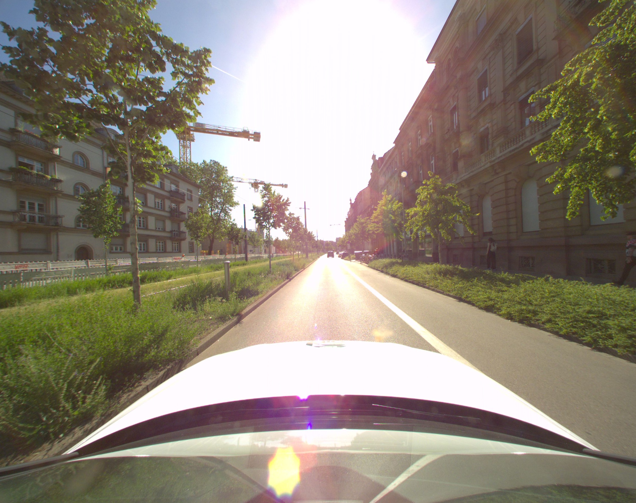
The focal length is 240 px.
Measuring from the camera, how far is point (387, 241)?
4292 centimetres

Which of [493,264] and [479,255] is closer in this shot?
[493,264]

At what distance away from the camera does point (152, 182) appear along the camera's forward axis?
455 cm

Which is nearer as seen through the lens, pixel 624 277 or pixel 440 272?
pixel 624 277

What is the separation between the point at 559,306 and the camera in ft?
15.6

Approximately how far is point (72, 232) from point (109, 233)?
15035 mm

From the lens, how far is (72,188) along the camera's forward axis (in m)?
23.5

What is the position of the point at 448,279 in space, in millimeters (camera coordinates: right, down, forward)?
(4948, 1150, 9328)

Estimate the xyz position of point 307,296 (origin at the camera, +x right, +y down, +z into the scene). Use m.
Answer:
(-0.55, 1.63, 8.49)

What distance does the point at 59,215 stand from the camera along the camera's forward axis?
22236 millimetres

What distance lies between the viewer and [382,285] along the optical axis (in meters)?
11.0

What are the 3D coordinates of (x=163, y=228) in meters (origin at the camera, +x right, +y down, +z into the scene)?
(-24.40, -3.29, 36.47)

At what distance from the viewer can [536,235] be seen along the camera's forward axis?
12247 mm

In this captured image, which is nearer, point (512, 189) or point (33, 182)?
point (512, 189)

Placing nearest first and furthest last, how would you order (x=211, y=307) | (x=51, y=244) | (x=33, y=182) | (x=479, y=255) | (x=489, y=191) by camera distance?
(x=211, y=307) → (x=489, y=191) → (x=479, y=255) → (x=33, y=182) → (x=51, y=244)

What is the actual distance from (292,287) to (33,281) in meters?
12.4

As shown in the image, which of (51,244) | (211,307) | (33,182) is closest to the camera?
(211,307)

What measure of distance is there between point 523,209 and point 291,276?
44.4 ft

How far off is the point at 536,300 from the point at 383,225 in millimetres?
19541

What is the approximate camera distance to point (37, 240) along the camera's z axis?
2070cm

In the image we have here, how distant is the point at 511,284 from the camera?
274 inches

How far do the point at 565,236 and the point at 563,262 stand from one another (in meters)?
1.15

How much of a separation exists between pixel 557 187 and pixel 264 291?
863 cm
